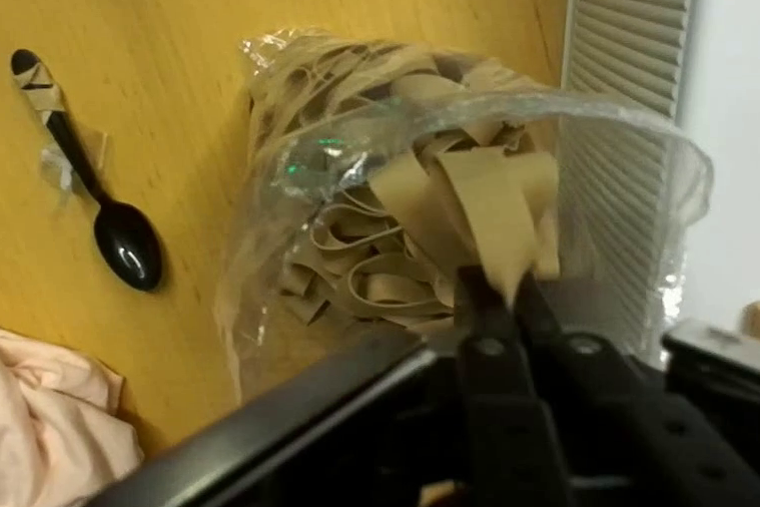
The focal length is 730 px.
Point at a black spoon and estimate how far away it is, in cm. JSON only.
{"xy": [126, 237], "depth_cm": 44.5}
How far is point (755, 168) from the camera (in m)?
0.268
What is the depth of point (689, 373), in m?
0.123
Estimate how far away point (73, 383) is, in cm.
46.1
